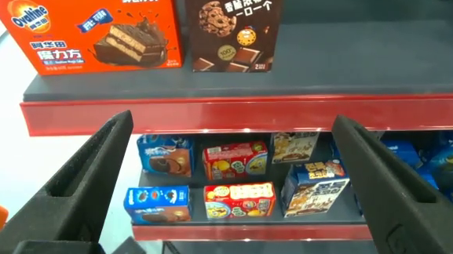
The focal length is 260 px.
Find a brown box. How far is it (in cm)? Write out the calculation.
Pixel: (233, 18)
Endpoints: (189, 32), (277, 32)
Apparent span = 277 - 189 = 88 px
True span ~ 8.2 cm
Depth = focal length * true span / apparent span = 260 * 8.2 / 88 = 24.2 cm
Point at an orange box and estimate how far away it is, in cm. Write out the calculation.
Pixel: (82, 32)
Endpoints: (10, 33), (179, 33)
Apparent span = 179 - 10 = 169 px
True span ~ 16.6 cm
Depth = focal length * true span / apparent span = 260 * 16.6 / 169 = 25.5 cm
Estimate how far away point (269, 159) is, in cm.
65.2
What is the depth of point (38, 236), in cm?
6.7
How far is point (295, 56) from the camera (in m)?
0.300
